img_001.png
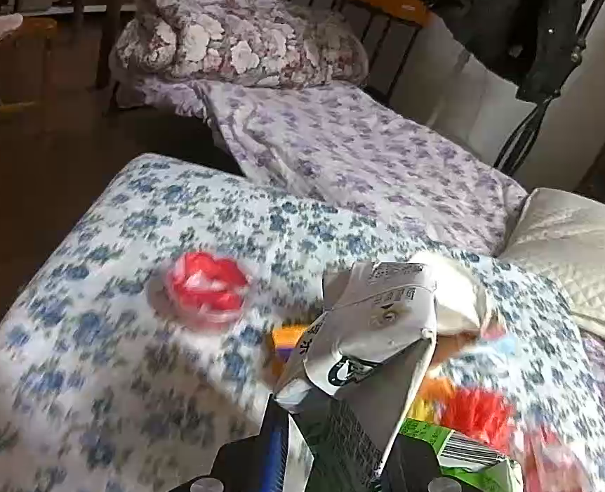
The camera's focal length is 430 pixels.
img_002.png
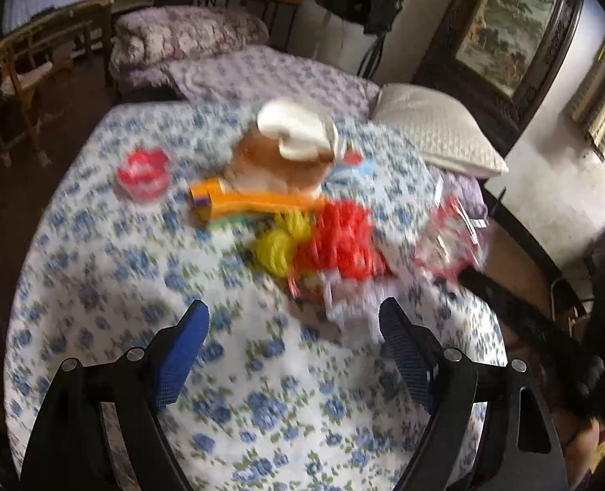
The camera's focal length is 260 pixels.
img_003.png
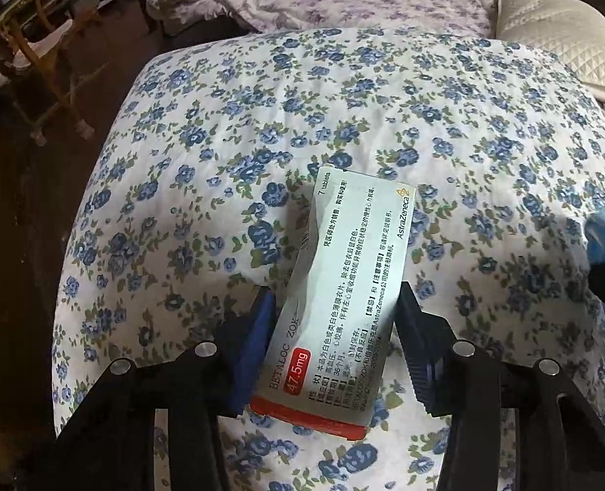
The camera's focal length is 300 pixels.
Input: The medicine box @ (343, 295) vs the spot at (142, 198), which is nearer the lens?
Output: The medicine box @ (343, 295).
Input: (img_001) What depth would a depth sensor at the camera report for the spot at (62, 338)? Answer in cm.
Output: 22.7 cm.
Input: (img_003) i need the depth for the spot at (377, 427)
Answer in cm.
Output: 11.4 cm.
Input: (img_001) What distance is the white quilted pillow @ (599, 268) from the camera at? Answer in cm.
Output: 59.7 cm.
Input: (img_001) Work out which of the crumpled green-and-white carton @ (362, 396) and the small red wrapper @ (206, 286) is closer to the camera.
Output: The crumpled green-and-white carton.
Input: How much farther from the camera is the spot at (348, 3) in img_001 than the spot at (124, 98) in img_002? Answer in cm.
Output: 55.7 cm.
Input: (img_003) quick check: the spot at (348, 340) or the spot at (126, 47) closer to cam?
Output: The spot at (348, 340).
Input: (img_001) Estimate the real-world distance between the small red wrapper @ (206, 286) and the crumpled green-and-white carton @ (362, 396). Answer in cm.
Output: 17.9 cm.
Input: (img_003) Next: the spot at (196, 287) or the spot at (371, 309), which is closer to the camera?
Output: The spot at (371, 309).
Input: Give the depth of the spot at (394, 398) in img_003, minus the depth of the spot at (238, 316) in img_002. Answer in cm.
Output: -5.1 cm.
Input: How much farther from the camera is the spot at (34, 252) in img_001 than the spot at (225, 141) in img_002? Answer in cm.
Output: 66.8 cm.
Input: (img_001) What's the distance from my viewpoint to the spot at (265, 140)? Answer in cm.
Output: 91.9 cm.
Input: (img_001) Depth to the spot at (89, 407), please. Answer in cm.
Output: 20.1 cm.
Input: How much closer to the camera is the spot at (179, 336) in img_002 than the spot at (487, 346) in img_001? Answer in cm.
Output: 24.8 cm.
